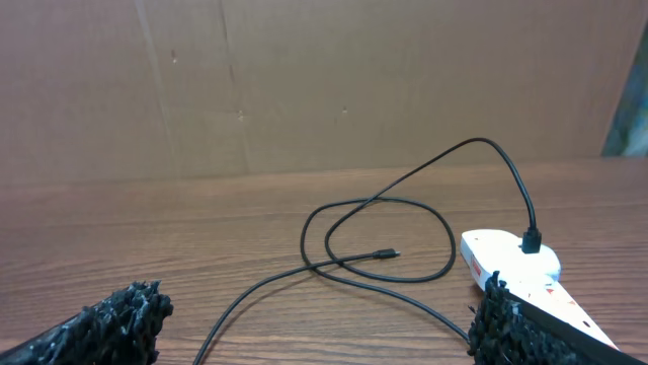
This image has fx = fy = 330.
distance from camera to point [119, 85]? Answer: 59.2 cm
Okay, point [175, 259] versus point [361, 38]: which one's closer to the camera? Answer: point [175, 259]
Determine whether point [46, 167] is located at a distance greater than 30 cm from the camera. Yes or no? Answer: yes
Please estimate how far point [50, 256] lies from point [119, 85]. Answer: 31.2 cm
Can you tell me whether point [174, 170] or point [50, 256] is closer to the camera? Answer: point [50, 256]
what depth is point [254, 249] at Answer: 42.5 cm
